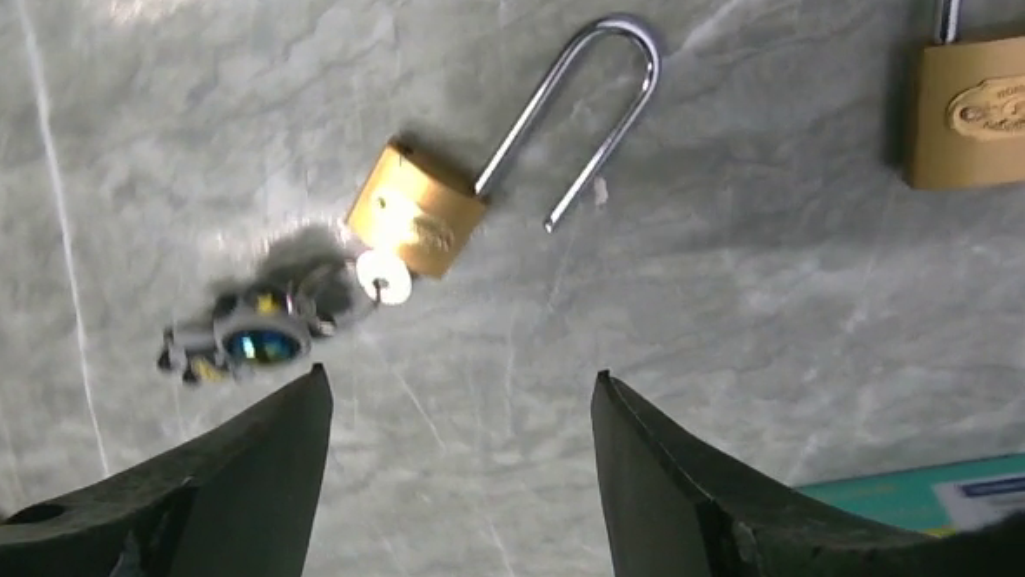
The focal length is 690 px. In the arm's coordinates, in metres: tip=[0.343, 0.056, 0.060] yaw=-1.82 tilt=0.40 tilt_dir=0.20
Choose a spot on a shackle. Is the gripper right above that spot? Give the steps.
Shackle: at (626, 25)
Where the gripper would land: (495, 279)
Error right in the picture ≈ 0.029 m
Error up in the picture ≈ 0.067 m
Picture right, in the arm's axes = (cos(yaw), sin(yaw)) = (cos(-1.82), sin(-1.82)) = (-0.247, -0.969)
Picture up, in the arm's axes = (-sin(yaw), cos(yaw)) = (0.969, -0.247)
Move = error right * picture right + error up * picture up = 0.029 * (-0.247, -0.969) + 0.067 * (0.969, -0.247) = (0.058, -0.045) m
New position = tip + move = (0.343, 0.056) + (0.058, -0.045) = (0.401, 0.011) m
Length of the move = sqrt(0.058^2 + (-0.045)^2) = 0.073 m
Lined up (within 0.02 m)? 0.073 >= 0.02, so no
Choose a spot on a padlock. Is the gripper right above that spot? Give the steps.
Padlock: at (417, 211)
Where the gripper would land: (495, 279)
Error right in the picture ≈ -0.019 m
Error up in the picture ≈ 0.024 m
Picture right, in the arm's axes = (cos(yaw), sin(yaw)) = (cos(-1.82), sin(-1.82)) = (-0.247, -0.969)
Picture up, in the arm's axes = (-sin(yaw), cos(yaw)) = (0.969, -0.247)
Move = error right * picture right + error up * picture up = -0.019 * (-0.247, -0.969) + 0.024 * (0.969, -0.247) = (0.028, 0.012) m
New position = tip + move = (0.343, 0.056) + (0.028, 0.012) = (0.371, 0.068) m
Length of the move = sqrt(0.028^2 + 0.012^2) = 0.030 m
Lined up (within 0.02 m)? 0.030 >= 0.02, so no
